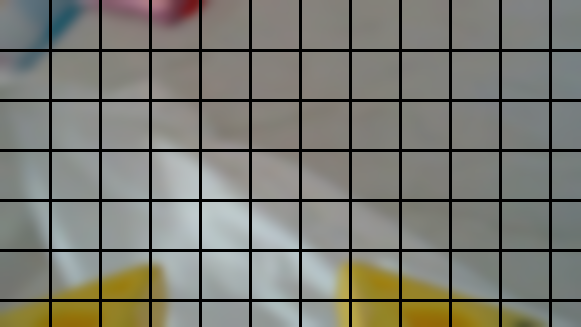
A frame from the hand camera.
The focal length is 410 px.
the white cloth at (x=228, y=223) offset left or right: left: 0.019 m
